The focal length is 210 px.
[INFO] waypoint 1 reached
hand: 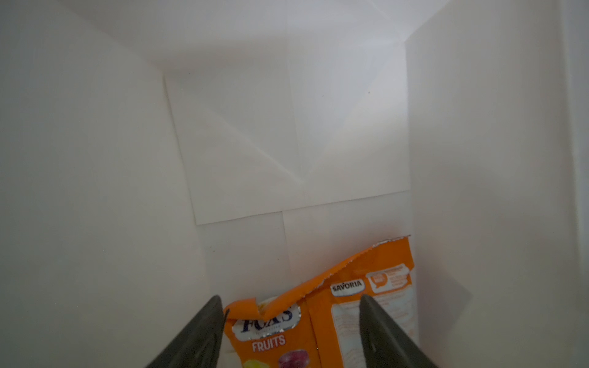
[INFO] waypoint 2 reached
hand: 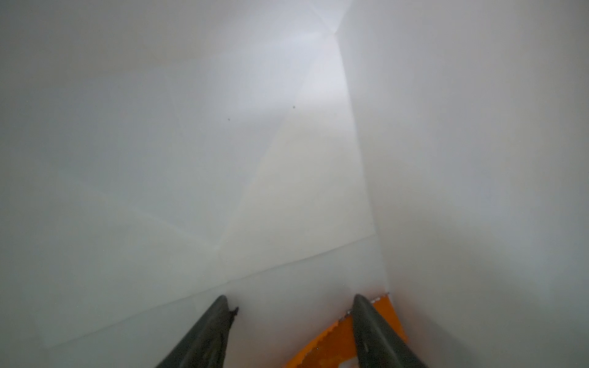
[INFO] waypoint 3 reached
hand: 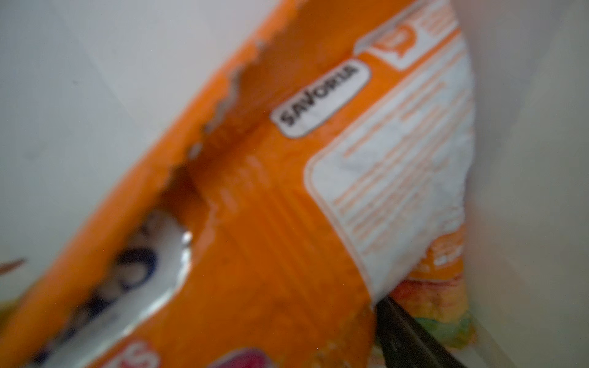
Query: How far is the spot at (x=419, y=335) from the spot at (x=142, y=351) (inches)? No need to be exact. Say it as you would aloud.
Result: Three inches
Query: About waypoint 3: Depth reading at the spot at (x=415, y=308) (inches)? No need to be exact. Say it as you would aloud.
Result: Four inches
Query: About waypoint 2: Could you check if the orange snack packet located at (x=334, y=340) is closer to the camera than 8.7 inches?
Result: Yes
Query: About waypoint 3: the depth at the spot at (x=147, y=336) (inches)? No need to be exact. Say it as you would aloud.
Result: Two inches
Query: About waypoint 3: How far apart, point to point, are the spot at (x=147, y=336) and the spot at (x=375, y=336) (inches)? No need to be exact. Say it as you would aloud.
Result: Three inches
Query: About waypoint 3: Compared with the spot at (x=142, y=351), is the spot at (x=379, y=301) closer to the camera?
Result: No
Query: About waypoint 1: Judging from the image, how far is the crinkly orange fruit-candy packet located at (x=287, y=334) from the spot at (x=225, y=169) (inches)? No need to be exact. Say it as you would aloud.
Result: Four inches
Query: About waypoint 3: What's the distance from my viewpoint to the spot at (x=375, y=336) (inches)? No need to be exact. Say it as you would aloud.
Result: Three inches
